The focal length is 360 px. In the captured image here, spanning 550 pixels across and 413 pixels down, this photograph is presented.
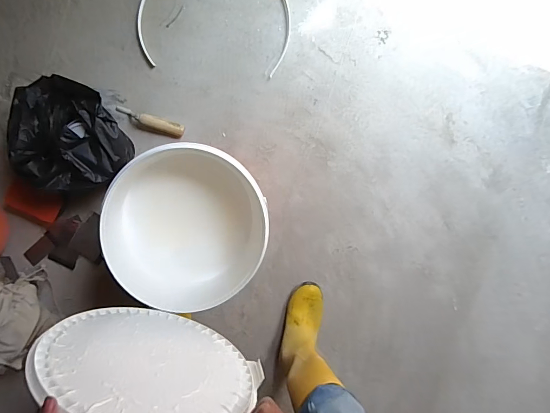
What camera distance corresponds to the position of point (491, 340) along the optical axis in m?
1.270

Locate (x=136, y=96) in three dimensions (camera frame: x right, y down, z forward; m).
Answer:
(-0.389, -0.306, 0.919)

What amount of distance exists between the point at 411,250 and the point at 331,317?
12.30 inches

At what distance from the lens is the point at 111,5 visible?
86.5cm

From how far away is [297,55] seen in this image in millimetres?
982

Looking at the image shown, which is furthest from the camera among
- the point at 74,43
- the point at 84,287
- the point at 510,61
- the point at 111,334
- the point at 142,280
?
the point at 510,61

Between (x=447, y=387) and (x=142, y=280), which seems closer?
(x=142, y=280)

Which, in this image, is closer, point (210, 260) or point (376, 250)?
point (210, 260)

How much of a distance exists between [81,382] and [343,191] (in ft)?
2.693

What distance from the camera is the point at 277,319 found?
3.565 feet

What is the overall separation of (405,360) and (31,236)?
46.89 inches

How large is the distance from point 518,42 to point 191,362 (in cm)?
123.6

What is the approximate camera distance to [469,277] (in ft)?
3.975

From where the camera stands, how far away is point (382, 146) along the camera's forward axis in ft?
3.546

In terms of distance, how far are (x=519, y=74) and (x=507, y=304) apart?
689 millimetres

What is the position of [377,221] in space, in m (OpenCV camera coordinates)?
(0.290, 0.036, 1.121)

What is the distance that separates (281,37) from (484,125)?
645mm

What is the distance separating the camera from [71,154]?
2.469 ft

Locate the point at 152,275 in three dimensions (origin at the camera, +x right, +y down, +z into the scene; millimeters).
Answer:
(-278, 151, 783)

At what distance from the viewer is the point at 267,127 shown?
1.008 metres

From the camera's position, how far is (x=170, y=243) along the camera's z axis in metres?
0.784

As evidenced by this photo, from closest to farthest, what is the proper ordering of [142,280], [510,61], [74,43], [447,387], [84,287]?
[142,280], [74,43], [84,287], [510,61], [447,387]

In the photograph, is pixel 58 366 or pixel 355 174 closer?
pixel 58 366
